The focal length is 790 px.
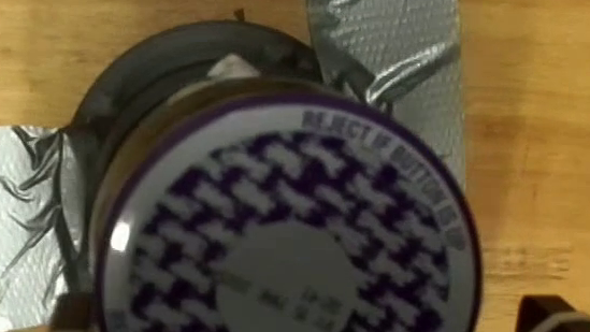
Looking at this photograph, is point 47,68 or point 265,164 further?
point 47,68

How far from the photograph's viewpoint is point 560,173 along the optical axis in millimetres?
289

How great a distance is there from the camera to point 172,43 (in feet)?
0.839

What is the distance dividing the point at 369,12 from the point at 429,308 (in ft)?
0.498

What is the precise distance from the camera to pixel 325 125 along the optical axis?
12.7 cm

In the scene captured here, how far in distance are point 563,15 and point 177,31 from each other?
4.98 inches

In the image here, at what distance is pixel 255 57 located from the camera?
254 millimetres

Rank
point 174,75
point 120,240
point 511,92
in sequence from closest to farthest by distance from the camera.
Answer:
1. point 120,240
2. point 174,75
3. point 511,92

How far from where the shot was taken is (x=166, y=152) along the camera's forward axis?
0.124 metres

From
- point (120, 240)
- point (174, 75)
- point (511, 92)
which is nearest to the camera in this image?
point (120, 240)

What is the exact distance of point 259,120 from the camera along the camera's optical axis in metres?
0.125

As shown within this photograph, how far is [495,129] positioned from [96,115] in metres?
0.135

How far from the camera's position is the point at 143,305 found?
0.415 ft

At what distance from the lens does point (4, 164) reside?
0.837 ft

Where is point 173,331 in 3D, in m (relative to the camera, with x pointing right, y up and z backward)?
(-0.020, -0.027, -0.128)

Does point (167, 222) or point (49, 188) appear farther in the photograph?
point (49, 188)

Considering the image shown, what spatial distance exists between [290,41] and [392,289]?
0.469 ft

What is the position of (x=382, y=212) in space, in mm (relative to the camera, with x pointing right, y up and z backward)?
(14, -8, -132)

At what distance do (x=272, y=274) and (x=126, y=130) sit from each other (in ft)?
0.421

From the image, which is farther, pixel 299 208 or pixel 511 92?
pixel 511 92

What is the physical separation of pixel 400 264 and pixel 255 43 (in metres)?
0.139

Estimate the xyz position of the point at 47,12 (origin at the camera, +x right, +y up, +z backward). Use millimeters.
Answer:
(-80, 51, -251)

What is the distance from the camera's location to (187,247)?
12.7cm
